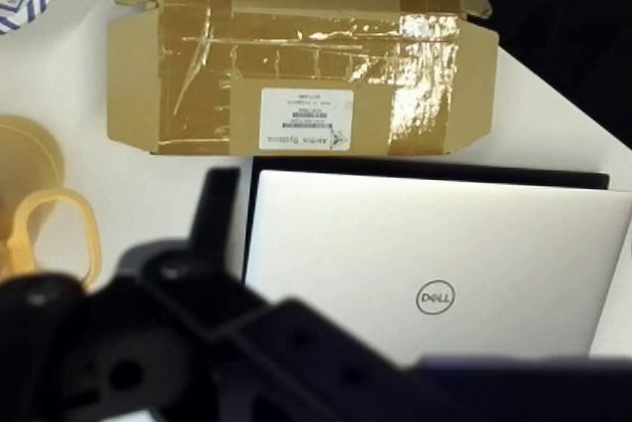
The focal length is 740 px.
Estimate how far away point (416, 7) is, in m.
0.573
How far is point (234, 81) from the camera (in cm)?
53.0
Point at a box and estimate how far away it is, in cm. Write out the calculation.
Location: (274, 59)
Endpoints: (108, 54), (494, 71)
Apparent span = √((494 - 108)² + (71 - 54)²) = 386 px
Real span ≈ 30.4 cm
Distance from the camera = focal length · real span / apparent span = 740 · 30.4 / 386 = 58.3 cm
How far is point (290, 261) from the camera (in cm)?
61.6
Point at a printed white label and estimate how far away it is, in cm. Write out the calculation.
Location: (305, 115)
Endpoints: (260, 119), (352, 119)
Apparent span = 352 - 260 = 92 px
Real span ≈ 7.2 cm
Distance from the camera = focal length · real span / apparent span = 740 · 7.2 / 92 = 57.9 cm
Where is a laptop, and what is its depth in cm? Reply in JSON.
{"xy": [451, 265], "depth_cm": 64.9}
